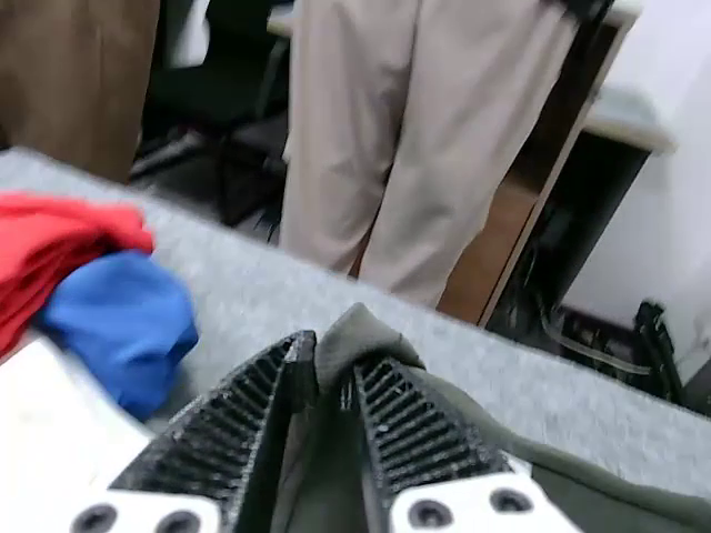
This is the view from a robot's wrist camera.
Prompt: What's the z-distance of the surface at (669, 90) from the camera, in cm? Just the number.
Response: 109.1

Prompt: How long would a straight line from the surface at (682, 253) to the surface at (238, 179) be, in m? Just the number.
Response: 1.378

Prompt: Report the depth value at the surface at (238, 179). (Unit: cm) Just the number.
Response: 184.1

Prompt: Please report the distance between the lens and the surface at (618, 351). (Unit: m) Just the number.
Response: 1.322

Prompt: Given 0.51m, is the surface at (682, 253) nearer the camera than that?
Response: No.

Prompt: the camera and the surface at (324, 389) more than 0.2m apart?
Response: No.

